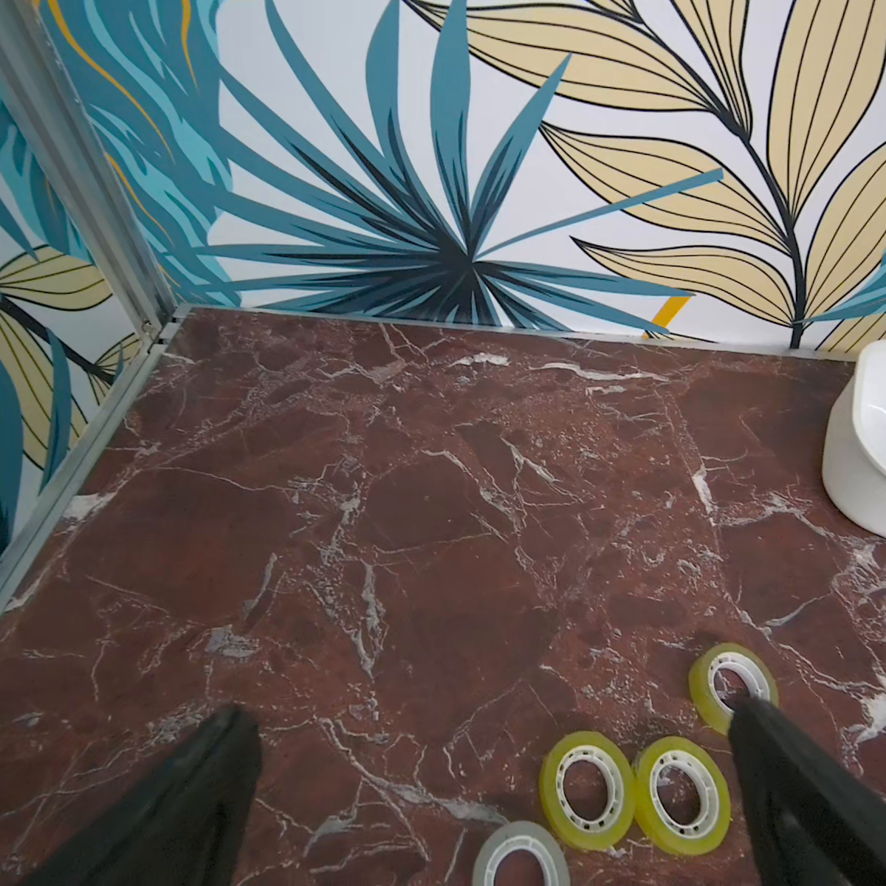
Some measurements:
**Question:** Side offset from my fingertips to the yellow tape roll at x=727, y=656? Report lengths in mm. Count right as positive.
**Answer:** 144

